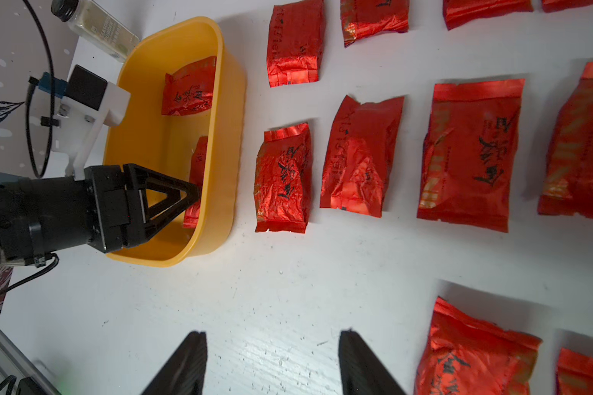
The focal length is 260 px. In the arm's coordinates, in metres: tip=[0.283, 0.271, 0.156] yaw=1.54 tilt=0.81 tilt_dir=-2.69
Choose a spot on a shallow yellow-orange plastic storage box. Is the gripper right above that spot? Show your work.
Shallow yellow-orange plastic storage box: at (152, 141)
Where the gripper would land: (345, 298)
Gap right in the picture ≈ -0.231 m
Gap up in the picture ≈ 0.172 m
Picture right, in the arm's axes = (cos(yaw), sin(yaw)) = (cos(1.54), sin(1.54)) = (0.031, 1.000)
Picture up, in the arm's axes = (-sin(yaw), cos(yaw)) = (-1.000, 0.031)
Move = gap right × picture right + gap up × picture up = -0.231 × (0.031, 1.000) + 0.172 × (-1.000, 0.031) = (-0.179, -0.226) m
Goal = tip + move = (0.283, 0.271) + (-0.179, -0.226) = (0.104, 0.045) m
Length of the move = √((-0.179)² + (-0.226)²) = 0.288 m
Lined up (within 0.02 m)? 0.288 ≥ 0.02, so no
